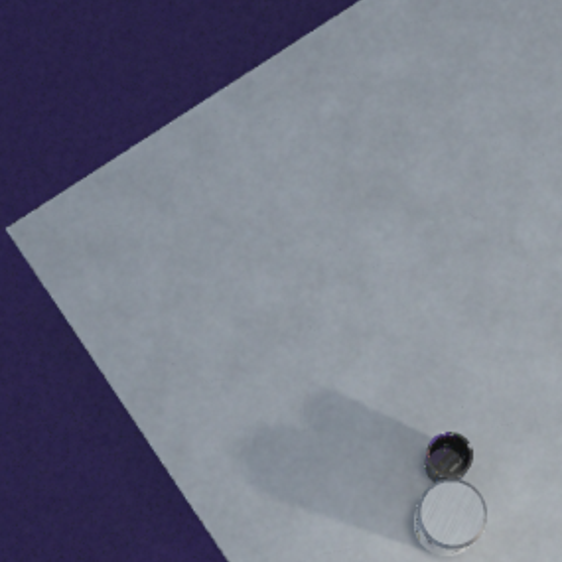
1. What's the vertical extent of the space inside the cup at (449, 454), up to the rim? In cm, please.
7.8
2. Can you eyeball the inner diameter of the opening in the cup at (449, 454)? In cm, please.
4.5
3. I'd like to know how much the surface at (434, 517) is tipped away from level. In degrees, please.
0
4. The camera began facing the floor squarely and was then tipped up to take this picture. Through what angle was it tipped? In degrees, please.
20
